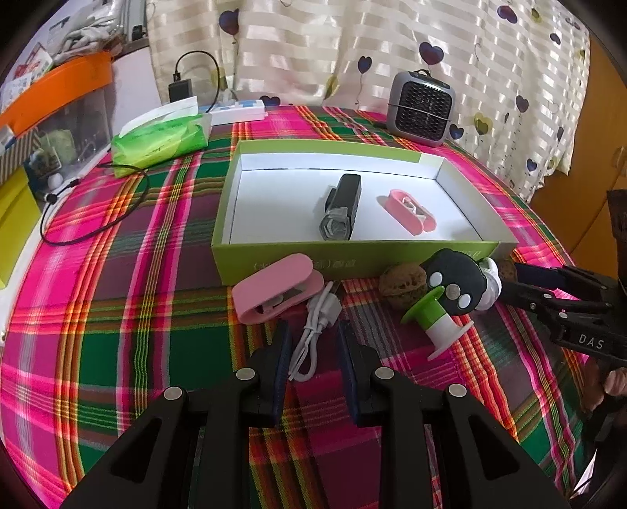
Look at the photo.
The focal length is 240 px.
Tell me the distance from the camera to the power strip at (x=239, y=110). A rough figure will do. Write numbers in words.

thirty-four centimetres

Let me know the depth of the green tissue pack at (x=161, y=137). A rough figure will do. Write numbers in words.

twenty-three centimetres

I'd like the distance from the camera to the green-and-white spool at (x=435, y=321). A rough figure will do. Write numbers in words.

twelve centimetres

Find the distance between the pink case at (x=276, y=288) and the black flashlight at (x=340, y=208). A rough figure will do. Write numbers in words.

eight centimetres

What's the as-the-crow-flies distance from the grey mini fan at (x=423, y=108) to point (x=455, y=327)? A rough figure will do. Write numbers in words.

thirty-nine centimetres

